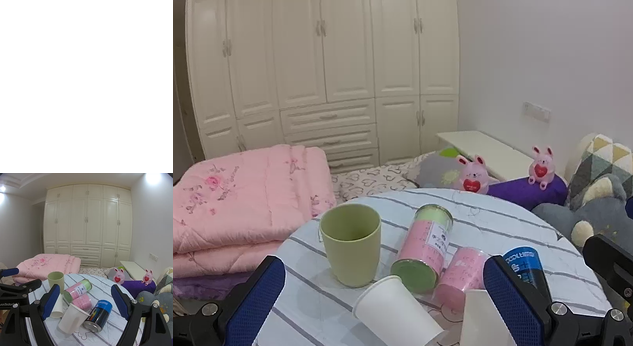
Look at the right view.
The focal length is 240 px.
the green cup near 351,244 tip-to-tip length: 11.8 cm.
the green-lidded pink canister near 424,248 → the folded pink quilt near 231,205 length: 84.2 cm.
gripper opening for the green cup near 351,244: 7.1 cm.
